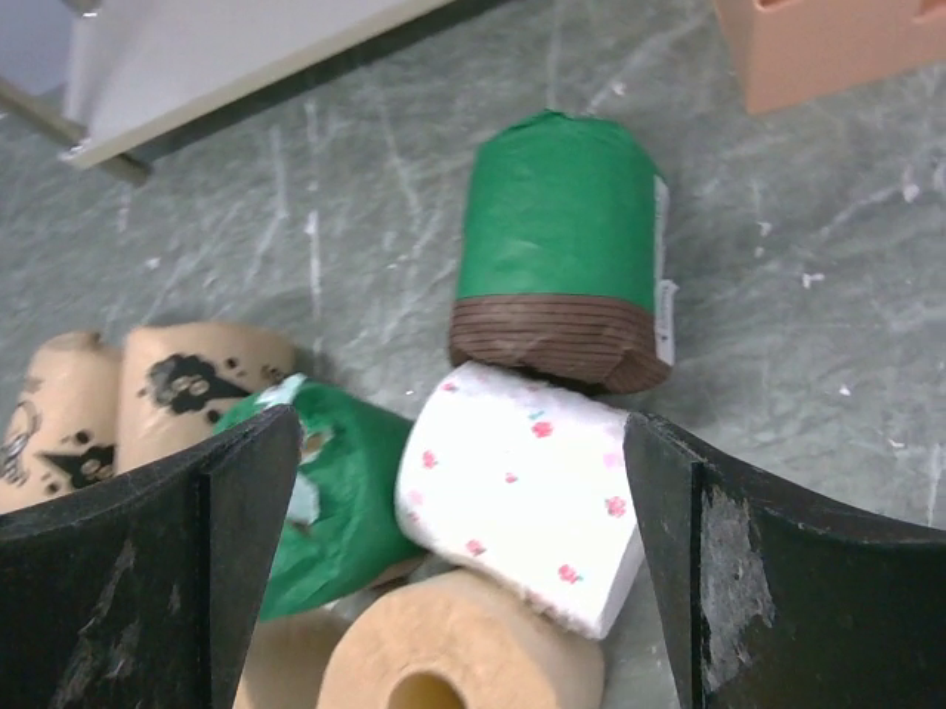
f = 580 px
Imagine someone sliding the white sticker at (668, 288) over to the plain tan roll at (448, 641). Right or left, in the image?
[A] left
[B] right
[A] left
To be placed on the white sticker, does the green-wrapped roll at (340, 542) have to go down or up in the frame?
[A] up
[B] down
[A] up
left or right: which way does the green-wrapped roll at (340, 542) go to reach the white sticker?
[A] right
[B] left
[A] right
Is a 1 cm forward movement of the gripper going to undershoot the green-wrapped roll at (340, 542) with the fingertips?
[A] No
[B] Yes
[B] Yes
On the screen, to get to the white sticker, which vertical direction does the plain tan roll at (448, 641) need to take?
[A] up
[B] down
[A] up
